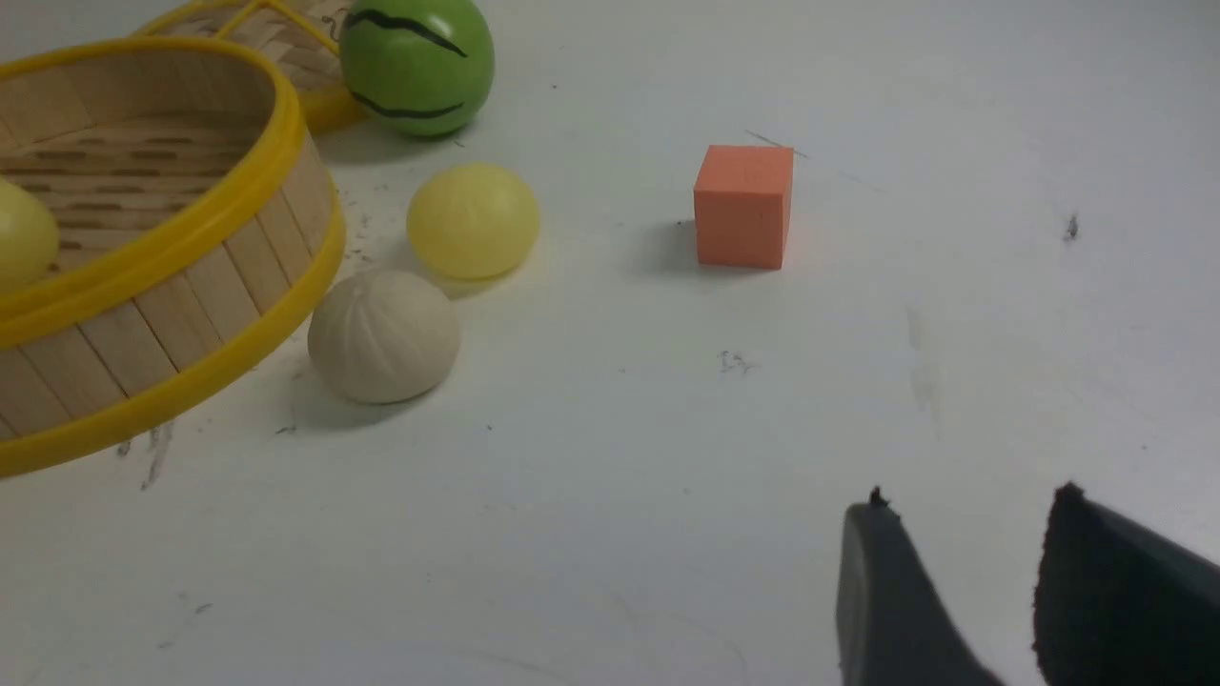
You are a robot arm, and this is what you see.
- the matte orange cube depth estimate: 32.8 cm
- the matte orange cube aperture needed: 3.7 cm
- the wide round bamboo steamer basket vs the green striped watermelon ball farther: The green striped watermelon ball
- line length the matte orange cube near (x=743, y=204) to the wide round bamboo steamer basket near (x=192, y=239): 19.6 cm
